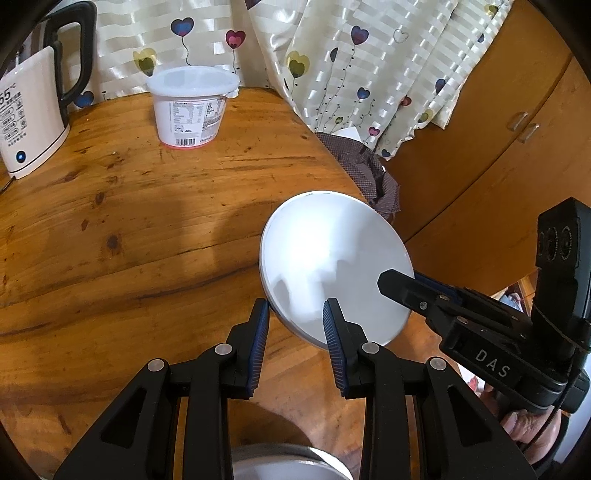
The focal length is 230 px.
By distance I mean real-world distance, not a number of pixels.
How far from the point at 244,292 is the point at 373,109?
30.60 inches

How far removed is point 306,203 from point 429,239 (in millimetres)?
870

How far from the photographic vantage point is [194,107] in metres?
0.199

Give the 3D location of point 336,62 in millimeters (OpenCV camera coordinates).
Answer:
(123, -530, 483)

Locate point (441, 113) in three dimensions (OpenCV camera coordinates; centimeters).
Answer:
(53.4, -48.5, 58.4)

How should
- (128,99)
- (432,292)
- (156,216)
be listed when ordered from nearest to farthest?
(432,292)
(156,216)
(128,99)

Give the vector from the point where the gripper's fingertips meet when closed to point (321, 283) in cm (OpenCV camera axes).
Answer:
(2.1, -0.7, 4.1)

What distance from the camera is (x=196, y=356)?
0.149 meters

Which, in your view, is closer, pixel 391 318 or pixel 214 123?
pixel 391 318

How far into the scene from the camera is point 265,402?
0.148 meters

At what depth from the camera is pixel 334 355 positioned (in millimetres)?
86

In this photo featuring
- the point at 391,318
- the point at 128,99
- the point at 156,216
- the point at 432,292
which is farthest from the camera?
the point at 128,99

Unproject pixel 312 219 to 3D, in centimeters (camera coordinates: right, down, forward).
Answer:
(1.3, -2.1, 16.3)

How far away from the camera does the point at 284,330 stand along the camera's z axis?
18.5cm

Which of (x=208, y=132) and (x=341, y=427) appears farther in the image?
(x=208, y=132)

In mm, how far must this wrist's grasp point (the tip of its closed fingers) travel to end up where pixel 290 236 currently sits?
48

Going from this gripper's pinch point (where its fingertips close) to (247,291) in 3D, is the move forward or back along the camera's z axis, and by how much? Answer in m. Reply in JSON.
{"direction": "forward", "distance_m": 0.061}

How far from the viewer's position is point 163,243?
7.24 inches

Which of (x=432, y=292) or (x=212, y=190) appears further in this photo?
(x=212, y=190)

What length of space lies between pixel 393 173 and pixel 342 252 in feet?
2.807

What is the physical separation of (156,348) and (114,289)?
6.3 centimetres

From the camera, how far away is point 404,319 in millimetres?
136

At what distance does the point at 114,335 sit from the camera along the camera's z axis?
0.424 ft

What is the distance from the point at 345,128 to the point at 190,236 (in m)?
0.764

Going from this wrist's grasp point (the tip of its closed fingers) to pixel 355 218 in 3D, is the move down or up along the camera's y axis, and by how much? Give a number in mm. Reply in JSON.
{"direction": "up", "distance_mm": 58}

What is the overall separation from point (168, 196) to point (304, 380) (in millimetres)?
222

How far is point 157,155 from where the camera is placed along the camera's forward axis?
0.231m
